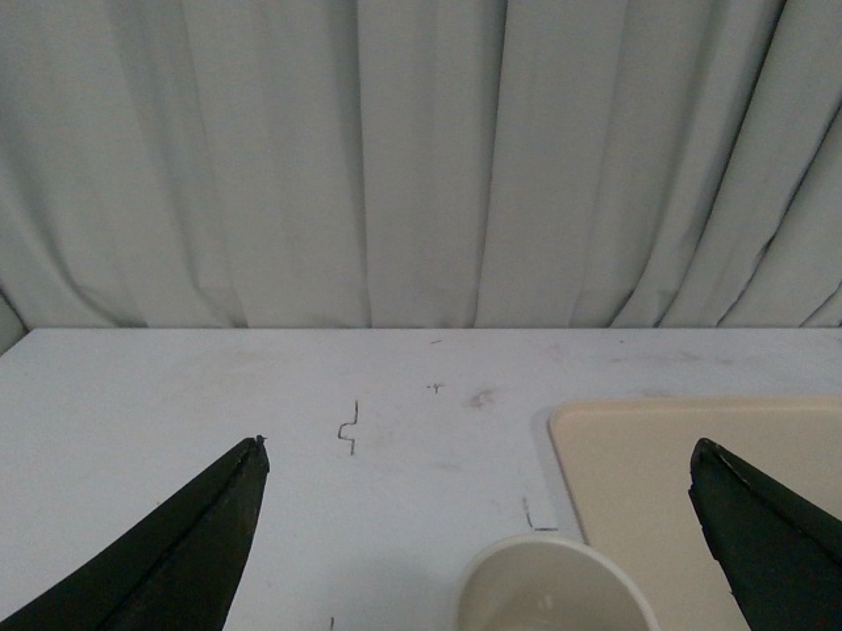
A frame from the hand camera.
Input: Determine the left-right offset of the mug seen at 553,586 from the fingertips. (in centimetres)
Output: right: 6cm
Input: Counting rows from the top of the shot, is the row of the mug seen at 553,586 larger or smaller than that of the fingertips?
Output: larger
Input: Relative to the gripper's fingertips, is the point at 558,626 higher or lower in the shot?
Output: lower
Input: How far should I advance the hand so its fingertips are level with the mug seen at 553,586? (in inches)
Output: around 4in
